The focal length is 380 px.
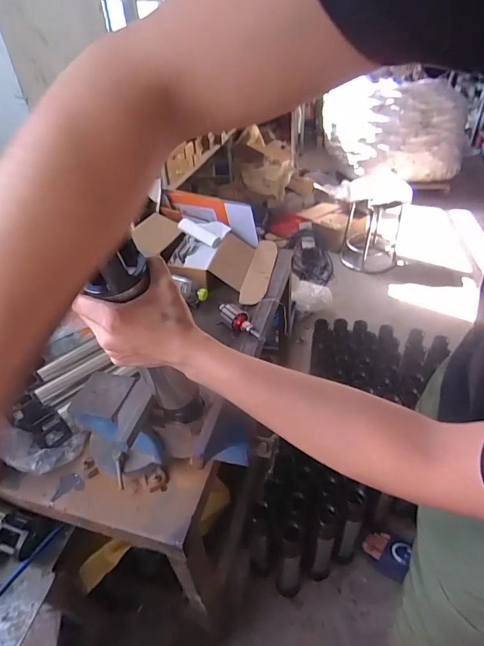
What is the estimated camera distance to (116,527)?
0.607m

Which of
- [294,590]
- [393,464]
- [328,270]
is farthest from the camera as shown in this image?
[328,270]

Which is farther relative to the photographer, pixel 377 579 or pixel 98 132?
pixel 377 579

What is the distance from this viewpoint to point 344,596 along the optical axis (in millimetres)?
1108

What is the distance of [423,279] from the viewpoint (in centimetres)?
257.8

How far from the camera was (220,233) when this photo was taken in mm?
1265

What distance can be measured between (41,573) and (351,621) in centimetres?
87.3

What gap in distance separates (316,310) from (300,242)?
701 millimetres

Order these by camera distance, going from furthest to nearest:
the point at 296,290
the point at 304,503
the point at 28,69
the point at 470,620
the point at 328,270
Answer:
the point at 328,270 → the point at 296,290 → the point at 28,69 → the point at 304,503 → the point at 470,620

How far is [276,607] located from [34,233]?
4.149ft

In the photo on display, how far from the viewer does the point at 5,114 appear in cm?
144.2

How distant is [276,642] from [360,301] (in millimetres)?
1720

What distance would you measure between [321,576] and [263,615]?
0.209 meters

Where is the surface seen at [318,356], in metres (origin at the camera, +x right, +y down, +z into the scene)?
(0.290, 0.126, 1.420)

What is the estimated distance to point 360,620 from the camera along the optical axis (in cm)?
106.2

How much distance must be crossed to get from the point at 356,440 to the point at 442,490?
0.232 ft

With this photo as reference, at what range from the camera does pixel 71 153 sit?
199 millimetres

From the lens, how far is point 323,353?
4.683 ft

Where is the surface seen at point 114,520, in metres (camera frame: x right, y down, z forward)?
(-0.207, 0.321, 0.613)

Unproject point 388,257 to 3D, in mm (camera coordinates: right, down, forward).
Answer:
(1041, -467, 2664)

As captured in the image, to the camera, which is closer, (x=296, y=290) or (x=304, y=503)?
(x=304, y=503)

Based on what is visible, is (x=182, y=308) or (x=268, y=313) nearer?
(x=182, y=308)

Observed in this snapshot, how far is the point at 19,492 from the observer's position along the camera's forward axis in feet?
2.148
